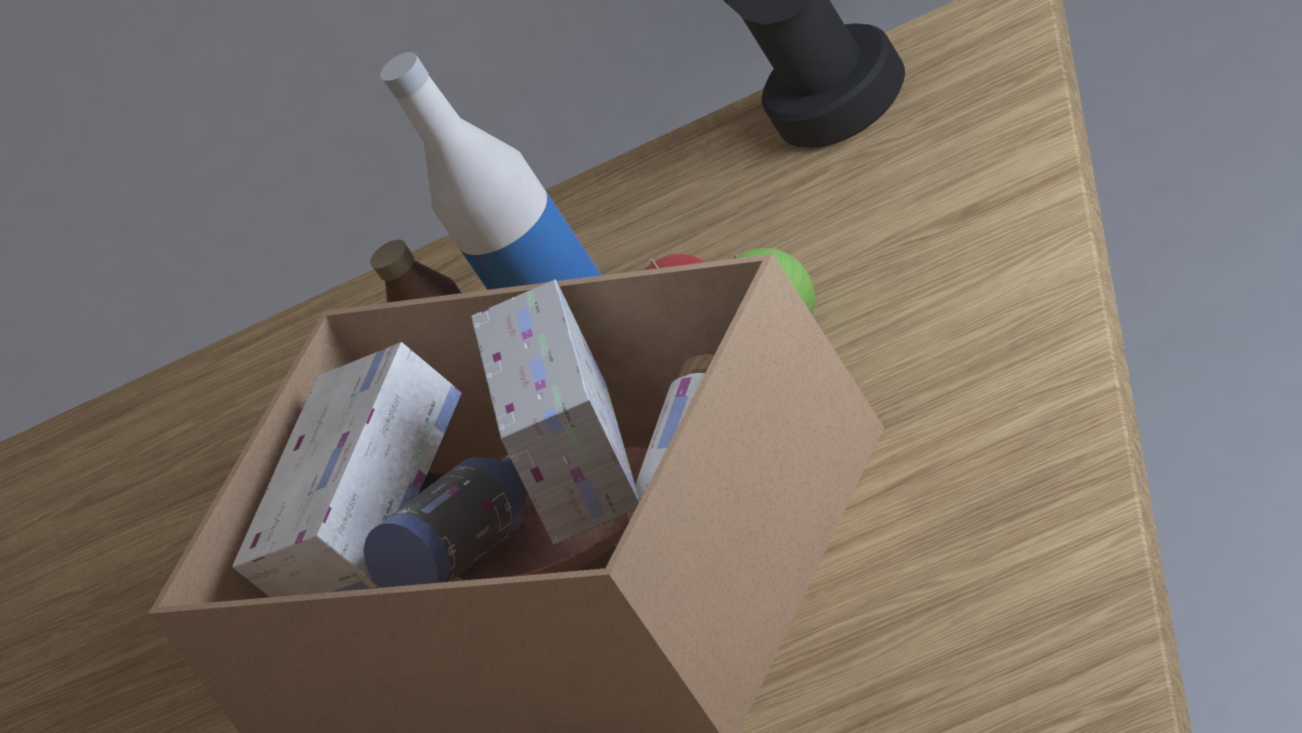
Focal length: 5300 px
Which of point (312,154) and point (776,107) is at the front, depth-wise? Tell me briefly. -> Looks like point (776,107).
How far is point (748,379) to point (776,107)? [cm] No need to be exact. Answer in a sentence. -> They're about 48 cm apart.
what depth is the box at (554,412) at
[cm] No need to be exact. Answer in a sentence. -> It's about 354 cm away.
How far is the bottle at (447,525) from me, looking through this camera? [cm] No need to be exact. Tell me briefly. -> Somewhere near 363 cm.
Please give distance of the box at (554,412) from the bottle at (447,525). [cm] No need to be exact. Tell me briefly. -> Somewhere around 14 cm.
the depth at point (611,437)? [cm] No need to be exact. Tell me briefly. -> 358 cm from the camera.
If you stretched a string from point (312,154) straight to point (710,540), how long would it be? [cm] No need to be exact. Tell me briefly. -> Approximately 255 cm.
